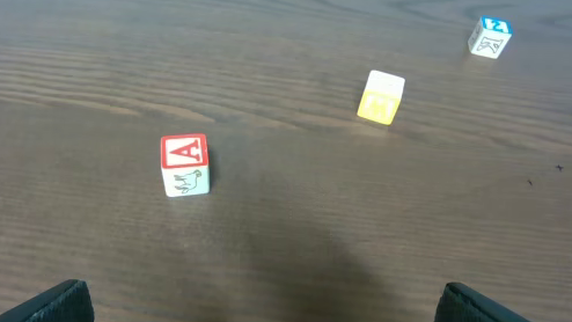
Depth of pixel [17, 79] from the viewer?
a) 52 cm b) 86 cm c) 19 cm d) 31 cm
d)
Depth of pixel [198, 89] from the viewer?
a) 58 cm b) 33 cm c) 101 cm d) 175 cm
b)
Depth of pixel [364, 58] from the viewer?
a) 40 cm b) 23 cm
a)
Depth of pixel [183, 126] from the viewer?
a) 206 cm b) 57 cm c) 108 cm d) 30 cm
d)
Depth of pixel [402, 57] from the viewer?
a) 20 cm b) 41 cm
b)
Depth of pixel [555, 148] from the viewer?
a) 34 cm b) 19 cm
a)
